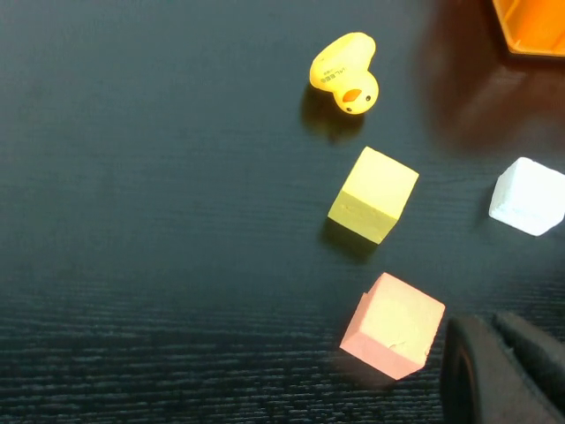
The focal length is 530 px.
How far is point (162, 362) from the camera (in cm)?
28.0
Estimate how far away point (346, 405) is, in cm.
28.5
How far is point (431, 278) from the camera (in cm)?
32.7
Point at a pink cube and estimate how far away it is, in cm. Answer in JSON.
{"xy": [393, 326], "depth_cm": 26.6}
